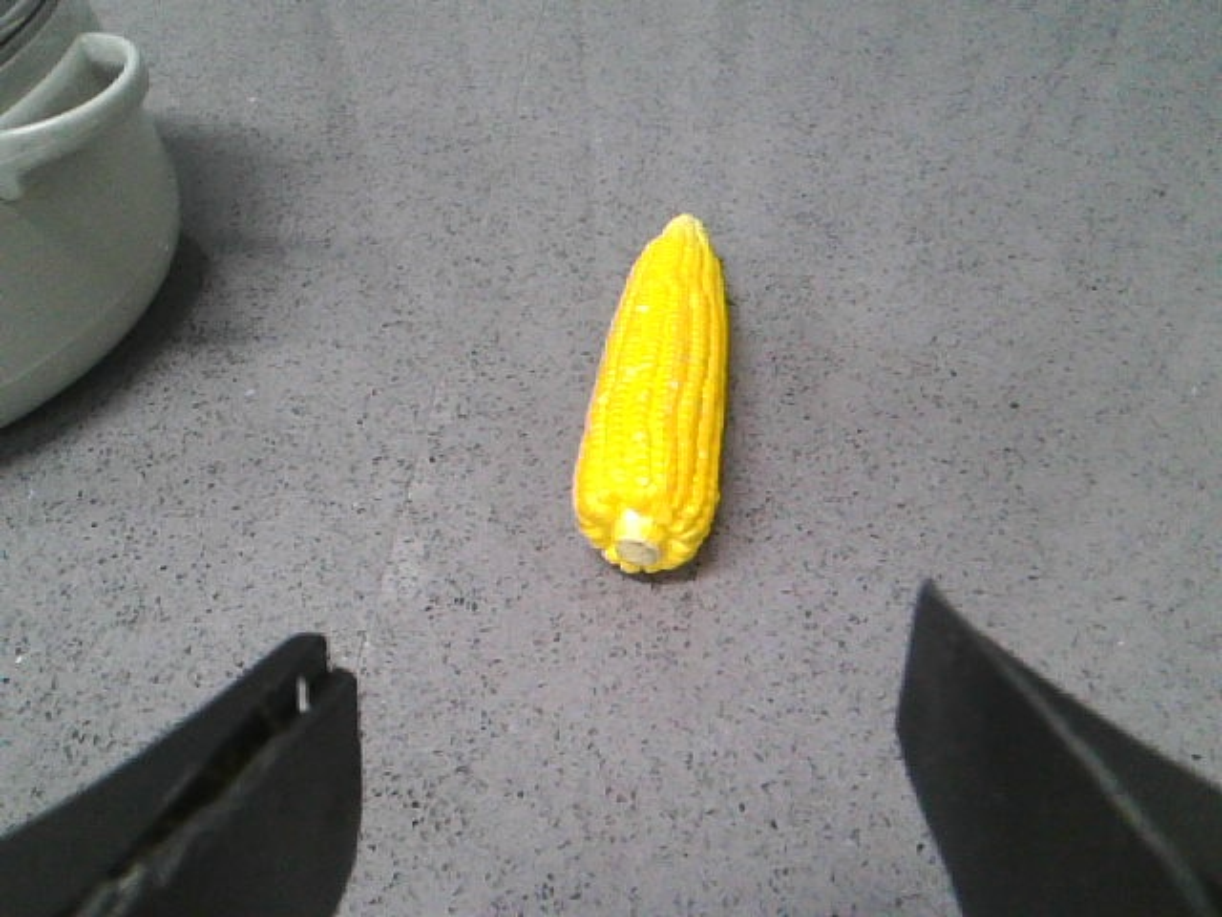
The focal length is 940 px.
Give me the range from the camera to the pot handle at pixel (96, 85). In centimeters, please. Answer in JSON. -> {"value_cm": 35.2}
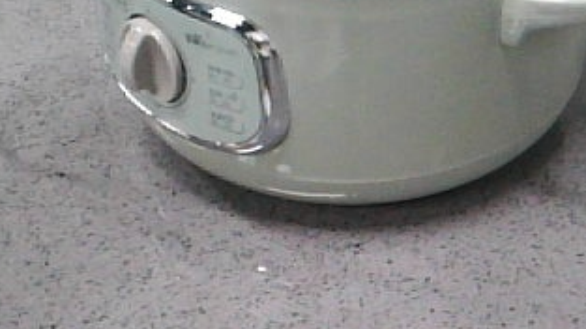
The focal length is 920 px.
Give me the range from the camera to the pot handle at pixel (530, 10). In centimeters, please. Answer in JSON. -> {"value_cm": 36.5}
